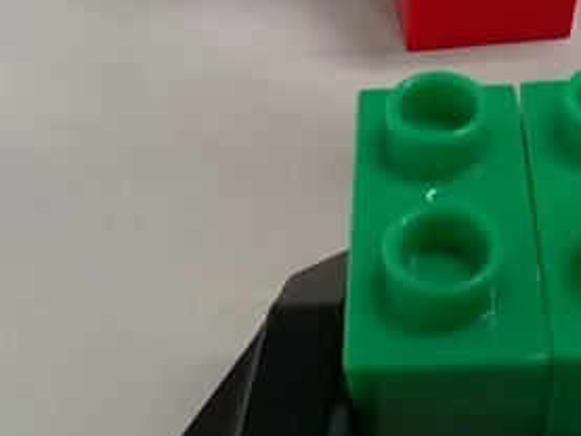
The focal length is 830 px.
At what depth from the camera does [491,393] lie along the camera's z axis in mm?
65

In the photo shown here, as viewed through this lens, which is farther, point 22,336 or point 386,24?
point 386,24

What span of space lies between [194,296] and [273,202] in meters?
0.020

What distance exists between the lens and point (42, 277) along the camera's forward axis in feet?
0.388

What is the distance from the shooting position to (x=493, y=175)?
0.076 meters

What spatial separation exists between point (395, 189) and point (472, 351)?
1.9 cm

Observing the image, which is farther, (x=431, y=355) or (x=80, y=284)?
(x=80, y=284)

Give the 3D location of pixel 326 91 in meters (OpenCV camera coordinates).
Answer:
(0.006, -0.022, 0.141)

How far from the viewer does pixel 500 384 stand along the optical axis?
0.064m

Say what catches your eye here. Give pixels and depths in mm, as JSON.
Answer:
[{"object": "green cube", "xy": [533, 307], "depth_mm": 65}]

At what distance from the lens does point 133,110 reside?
5.55 inches

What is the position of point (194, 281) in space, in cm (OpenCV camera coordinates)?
(-1.3, 0.9, 11.4)

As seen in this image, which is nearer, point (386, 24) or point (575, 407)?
point (575, 407)

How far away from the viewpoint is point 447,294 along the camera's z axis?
63 millimetres

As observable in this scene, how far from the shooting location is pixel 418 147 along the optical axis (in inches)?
2.96

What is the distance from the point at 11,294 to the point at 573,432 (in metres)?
0.078

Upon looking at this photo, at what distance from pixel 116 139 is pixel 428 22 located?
56 mm

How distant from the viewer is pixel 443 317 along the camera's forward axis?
2.53 inches
